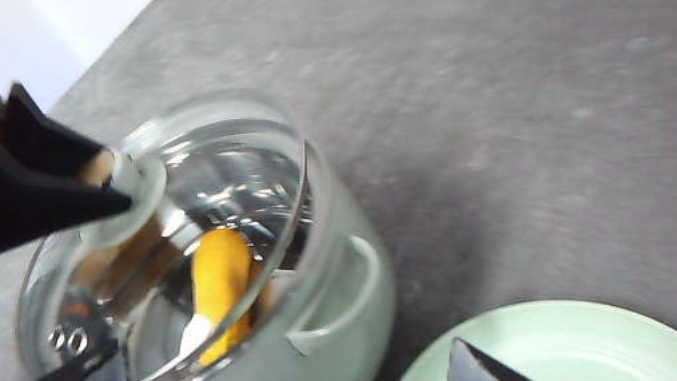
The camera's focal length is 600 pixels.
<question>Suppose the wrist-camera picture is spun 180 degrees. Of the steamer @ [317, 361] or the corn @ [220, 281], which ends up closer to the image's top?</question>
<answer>the steamer</answer>
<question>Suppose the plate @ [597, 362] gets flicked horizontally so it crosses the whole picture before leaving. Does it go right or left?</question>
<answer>left</answer>
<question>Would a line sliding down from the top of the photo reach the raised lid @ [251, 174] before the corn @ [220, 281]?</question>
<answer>yes</answer>
